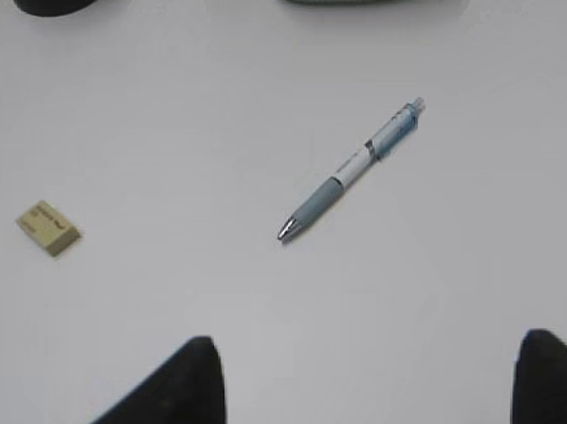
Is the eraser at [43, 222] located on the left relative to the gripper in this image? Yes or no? yes
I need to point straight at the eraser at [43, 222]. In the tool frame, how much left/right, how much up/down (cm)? left by 19.4 cm, down by 7.2 cm
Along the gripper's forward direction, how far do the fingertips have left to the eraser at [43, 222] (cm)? 26.6 cm
